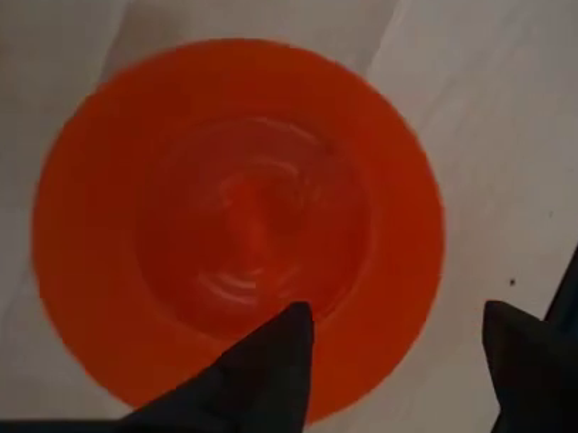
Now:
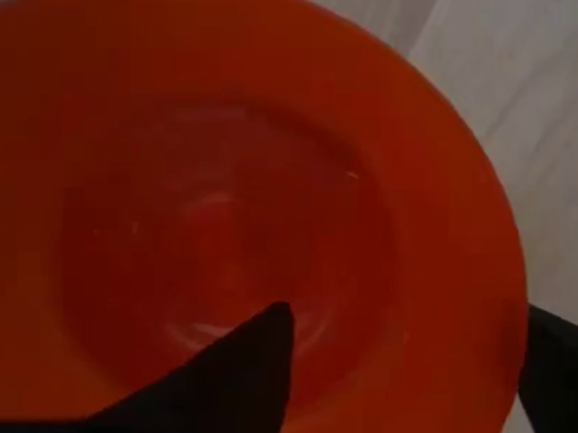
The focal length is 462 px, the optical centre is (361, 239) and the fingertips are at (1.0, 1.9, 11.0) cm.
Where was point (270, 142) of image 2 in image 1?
[280, 138]
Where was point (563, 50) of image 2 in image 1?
[467, 68]
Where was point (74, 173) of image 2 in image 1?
[155, 166]
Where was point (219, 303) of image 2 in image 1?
[248, 249]
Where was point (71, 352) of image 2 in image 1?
[150, 290]
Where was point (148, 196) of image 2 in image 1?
[199, 181]
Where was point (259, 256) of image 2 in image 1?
[273, 219]
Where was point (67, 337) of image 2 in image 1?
[147, 279]
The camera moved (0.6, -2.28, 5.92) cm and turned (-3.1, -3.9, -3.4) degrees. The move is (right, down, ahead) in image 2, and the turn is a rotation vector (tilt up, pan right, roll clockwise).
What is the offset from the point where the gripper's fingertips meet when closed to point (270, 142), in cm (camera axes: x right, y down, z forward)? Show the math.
In image 1: (280, 138)
Lens distortion: small
Without the rotation = (280, 138) rotated by (3.1, 3.9, 3.4) degrees = (318, 109)
Disparity in x = 318 − 270 = 48 px
Pixels from centre = 318 − 361 = -43 px
Depth = (focal length × move right − pixels from centre × move ahead) ÷ disparity = (462 × 0.6 − (-43) × 5.92) ÷ 48 = (277.2 − (-254.56)) ÷ 48 = 531.76 ÷ 48 = 11.1 cm
Right of the camera = (x − centre x) × depth ÷ focal length = (270 − 361) × 11.1 ÷ 462 = -2.2 cm
Down from the camera = (y − centre y) × depth ÷ focal length = (142 − 239) × 11.1 ÷ 462 = -2.3 cm
From the fingertips = (right, down, depth) − fingertips = (-2.2, -2.3, 11.1) − (1.0, 1.9, 11.0) = (-3.2, -4.2, 0.1) cm
Between the fingers? no
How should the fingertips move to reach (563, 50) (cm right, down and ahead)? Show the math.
In image 1: (467, 68)
Lens distortion: small
Without the rotation = (467, 68) rotated by (3.1, 3.9, 3.4) degrees = (515, 43)
Disparity in x = 515 − 563 = -48 px
Pixels from centre = 515 − 361 = 154 px
Depth = (focal length × move right − pixels from centre × move ahead) ÷ disparity = (462 × 0.6 − 154 × 5.92) ÷ (-48) = (277.2 − 911.68) ÷ (-48) = -634.48 ÷ (-48) = 13.2 cm
Right of the camera = (x − centre x) × depth ÷ focal length = (563 − 361) × 13.2 ÷ 462 = 5.8 cm
Down from the camera = (y − centre y) × depth ÷ focal length = (50 − 239) × 13.2 ÷ 462 = -5.4 cm
From the fingertips = (right, down, depth) − fingertips = (5.8, -5.4, 13.2) − (1.0, 1.9, 11.0) = (4.8, -7.3, 2.2) cm
Between the fingers? no
